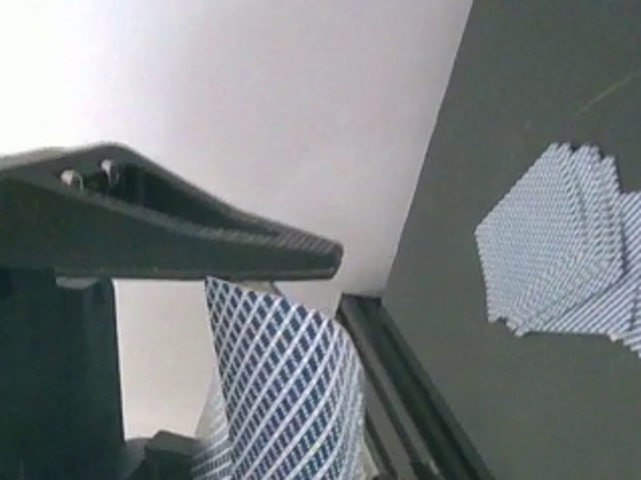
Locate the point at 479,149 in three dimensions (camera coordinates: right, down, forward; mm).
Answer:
(97, -54, 485)

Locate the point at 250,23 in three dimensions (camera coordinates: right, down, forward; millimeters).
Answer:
(-50, -153, 573)

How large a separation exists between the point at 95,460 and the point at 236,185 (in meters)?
0.433

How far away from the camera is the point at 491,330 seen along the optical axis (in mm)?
438

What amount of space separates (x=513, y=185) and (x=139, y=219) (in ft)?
1.034

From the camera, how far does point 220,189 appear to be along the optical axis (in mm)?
618

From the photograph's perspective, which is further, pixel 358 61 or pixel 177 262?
pixel 358 61

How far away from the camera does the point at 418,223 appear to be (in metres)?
0.554

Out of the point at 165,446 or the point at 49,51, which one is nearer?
the point at 165,446

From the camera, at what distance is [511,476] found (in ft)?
1.295

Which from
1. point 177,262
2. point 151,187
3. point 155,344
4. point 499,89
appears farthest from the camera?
point 155,344

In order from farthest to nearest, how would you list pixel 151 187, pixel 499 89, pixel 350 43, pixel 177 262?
pixel 350 43 > pixel 499 89 > pixel 151 187 > pixel 177 262

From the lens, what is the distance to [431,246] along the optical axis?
0.530 meters

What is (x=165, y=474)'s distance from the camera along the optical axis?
20.4cm

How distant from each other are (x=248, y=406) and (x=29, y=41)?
0.482m

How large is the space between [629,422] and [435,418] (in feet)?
0.579

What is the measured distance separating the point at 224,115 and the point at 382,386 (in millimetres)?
232

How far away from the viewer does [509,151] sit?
0.450 meters

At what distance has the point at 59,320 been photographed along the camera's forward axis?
19.0 centimetres

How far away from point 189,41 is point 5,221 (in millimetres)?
427

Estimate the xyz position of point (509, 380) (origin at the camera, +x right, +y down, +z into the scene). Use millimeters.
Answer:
(100, 75, 411)

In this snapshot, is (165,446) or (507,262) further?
(507,262)

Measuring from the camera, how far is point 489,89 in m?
0.486
